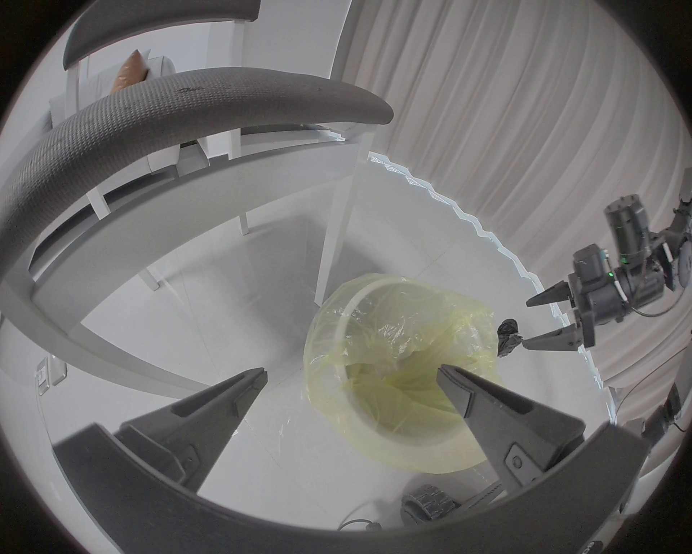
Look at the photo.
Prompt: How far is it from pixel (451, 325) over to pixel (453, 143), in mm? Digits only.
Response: 1313

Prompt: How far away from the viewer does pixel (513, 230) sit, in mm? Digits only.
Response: 904

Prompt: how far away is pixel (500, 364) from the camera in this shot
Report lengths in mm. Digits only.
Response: 504

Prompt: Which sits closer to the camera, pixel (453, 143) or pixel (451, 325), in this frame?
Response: pixel (451, 325)

